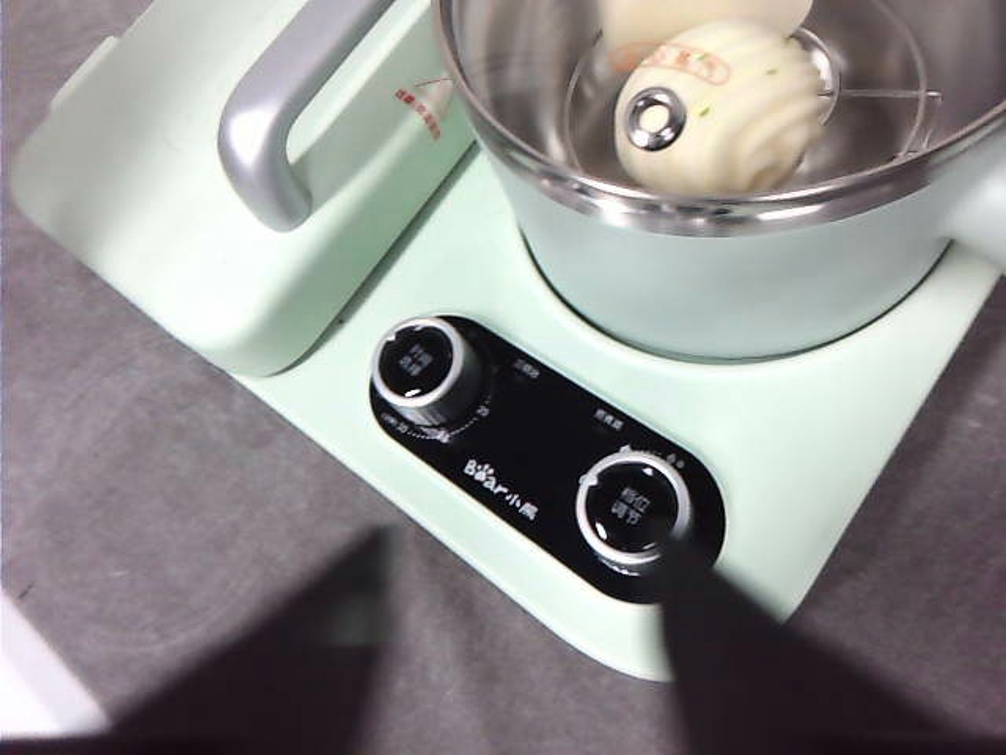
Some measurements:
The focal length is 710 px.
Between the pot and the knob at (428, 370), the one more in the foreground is the pot.
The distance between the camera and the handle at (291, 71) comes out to 0.221 m.
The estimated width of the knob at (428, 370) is 0.038 m.
